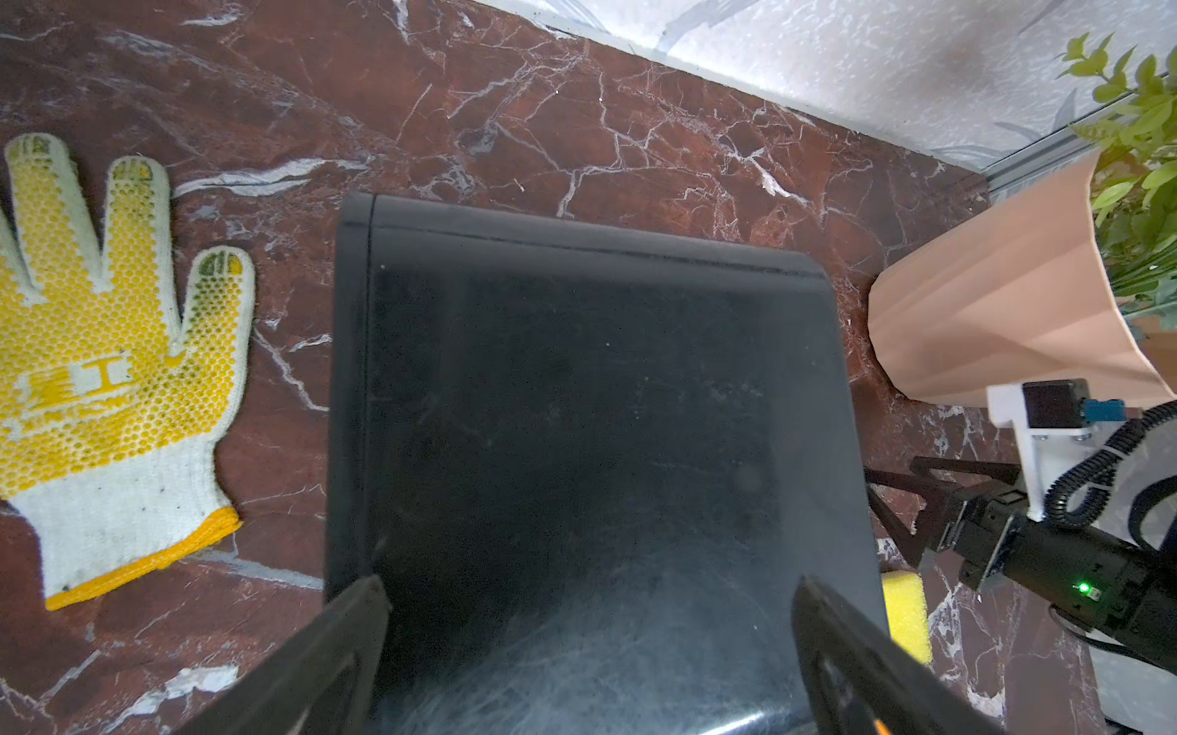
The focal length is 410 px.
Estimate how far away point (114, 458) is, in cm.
21.6
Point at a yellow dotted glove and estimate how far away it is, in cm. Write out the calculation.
Position in the image: (120, 384)
Endpoints: (126, 157), (126, 581)
Apparent size = 581 - 157 = 424 px
Real size ≈ 22.2 cm
Depth = focal length * real size / apparent size = 410 * 22.2 / 424 = 21.5 cm
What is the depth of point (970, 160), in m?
0.62
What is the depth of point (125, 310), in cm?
23.0
